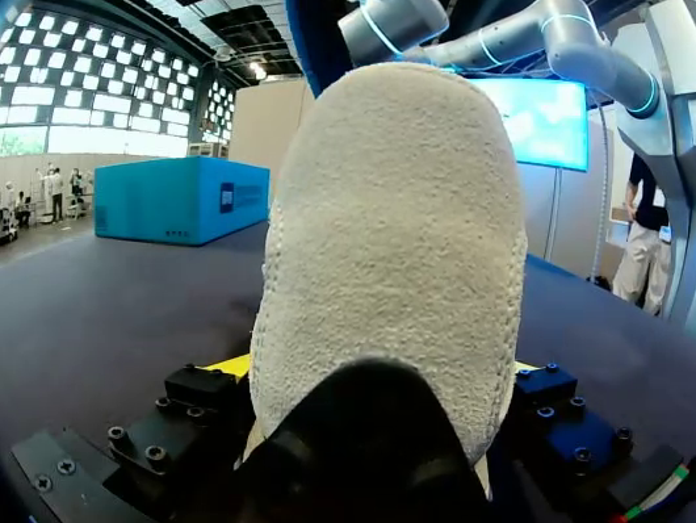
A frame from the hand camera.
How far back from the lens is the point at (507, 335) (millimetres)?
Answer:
Roughly 52 mm.
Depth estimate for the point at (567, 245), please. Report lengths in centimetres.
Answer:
Maybe 200.3 cm.
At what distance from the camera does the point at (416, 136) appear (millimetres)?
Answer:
It's roughly 58 mm from the lens.
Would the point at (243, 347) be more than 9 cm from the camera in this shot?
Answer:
Yes.
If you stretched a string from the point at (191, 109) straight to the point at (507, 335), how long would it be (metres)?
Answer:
~7.823 m
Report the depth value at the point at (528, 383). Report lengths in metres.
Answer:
It's roughly 0.065 m from the lens.
